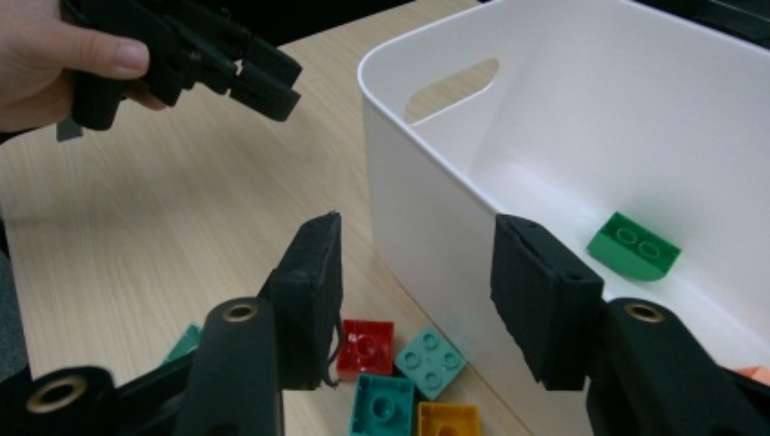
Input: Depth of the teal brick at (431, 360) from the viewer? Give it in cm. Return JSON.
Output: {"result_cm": 22.8}
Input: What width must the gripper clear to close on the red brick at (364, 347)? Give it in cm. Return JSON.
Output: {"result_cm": 3.1}
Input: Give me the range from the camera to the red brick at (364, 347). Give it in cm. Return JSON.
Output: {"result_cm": 23.4}
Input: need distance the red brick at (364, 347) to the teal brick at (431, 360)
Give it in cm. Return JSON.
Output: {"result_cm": 4.0}
